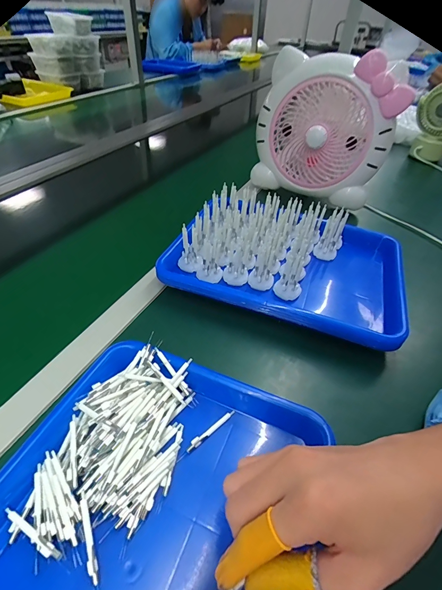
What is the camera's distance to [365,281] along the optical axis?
1.675 ft

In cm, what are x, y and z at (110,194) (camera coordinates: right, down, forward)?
(-64.3, -58.4, 183.4)

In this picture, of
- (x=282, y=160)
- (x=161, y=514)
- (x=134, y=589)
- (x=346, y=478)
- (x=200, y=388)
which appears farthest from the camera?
(x=282, y=160)

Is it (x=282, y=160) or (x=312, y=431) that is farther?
(x=282, y=160)

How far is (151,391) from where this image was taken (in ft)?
1.017

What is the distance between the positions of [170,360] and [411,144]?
2.579 ft

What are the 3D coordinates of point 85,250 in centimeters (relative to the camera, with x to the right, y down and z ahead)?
(-32.5, -10.7, 75.8)

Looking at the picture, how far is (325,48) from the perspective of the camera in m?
1.251

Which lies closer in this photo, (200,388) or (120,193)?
(200,388)

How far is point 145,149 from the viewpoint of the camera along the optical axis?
1.421 metres

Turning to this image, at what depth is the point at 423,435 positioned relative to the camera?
242mm

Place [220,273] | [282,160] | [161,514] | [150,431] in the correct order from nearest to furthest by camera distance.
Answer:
1. [161,514]
2. [150,431]
3. [220,273]
4. [282,160]

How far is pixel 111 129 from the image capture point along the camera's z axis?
134.7 cm

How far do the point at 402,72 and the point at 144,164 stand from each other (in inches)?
48.28

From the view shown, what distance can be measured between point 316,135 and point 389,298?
0.311 meters

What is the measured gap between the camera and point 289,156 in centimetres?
59.2

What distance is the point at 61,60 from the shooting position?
1.094m

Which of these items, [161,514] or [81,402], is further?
[81,402]

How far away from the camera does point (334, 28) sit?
1416 millimetres

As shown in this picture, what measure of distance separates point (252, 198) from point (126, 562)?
18.28 inches

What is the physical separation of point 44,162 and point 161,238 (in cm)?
91.8

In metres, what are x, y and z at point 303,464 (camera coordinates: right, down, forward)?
(0.050, 0.103, 0.191)

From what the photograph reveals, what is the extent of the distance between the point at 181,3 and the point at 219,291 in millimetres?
1809
